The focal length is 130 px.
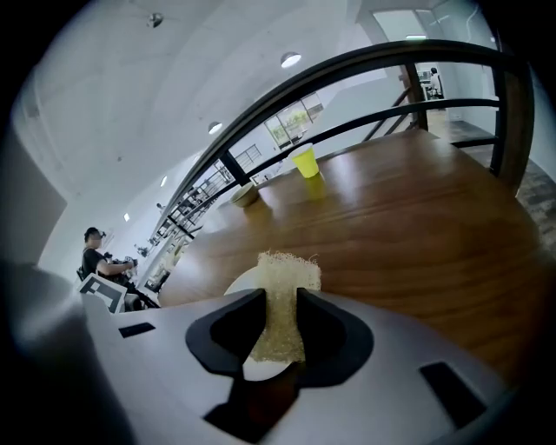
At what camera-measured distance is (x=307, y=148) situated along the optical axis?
0.31 m

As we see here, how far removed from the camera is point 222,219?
0.53 metres

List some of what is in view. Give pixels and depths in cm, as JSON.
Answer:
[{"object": "yellow sponge", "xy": [287, 270], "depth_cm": 11.4}]

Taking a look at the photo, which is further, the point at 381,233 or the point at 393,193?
the point at 393,193

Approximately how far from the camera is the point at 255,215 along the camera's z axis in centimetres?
37.5

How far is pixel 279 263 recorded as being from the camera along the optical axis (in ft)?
0.38

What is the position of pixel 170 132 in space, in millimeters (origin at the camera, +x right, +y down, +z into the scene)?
(-3305, -2760, 2793)

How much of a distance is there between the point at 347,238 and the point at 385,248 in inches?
2.08

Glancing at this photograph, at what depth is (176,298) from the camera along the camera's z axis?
302 millimetres

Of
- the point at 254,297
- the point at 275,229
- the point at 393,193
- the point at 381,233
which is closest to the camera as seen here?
the point at 254,297

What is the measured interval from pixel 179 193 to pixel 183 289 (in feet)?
3.12

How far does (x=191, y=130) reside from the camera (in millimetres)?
3262

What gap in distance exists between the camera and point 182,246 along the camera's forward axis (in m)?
1.16

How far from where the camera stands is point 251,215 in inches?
15.51

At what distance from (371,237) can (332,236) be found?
56mm

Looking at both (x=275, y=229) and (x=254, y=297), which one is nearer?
(x=254, y=297)

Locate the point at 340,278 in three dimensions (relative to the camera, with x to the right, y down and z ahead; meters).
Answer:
(0.072, 0.066, 0.143)

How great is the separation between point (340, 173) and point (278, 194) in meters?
0.18
